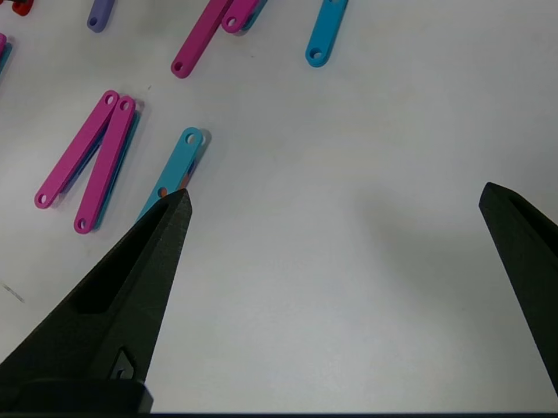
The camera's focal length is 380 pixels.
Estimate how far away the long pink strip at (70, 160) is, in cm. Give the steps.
True span ≈ 12.9 cm
Opposite edges: (39, 207), (116, 93)
Span in pixels = √((116 - 39)² + (207 - 93)²) = 138 px
Distance = focal length × true span / span in pixels = 380 × 12.9 / 138 = 35.5 cm
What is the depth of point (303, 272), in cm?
27.5
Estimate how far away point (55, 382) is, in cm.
6.1
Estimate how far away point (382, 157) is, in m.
0.274
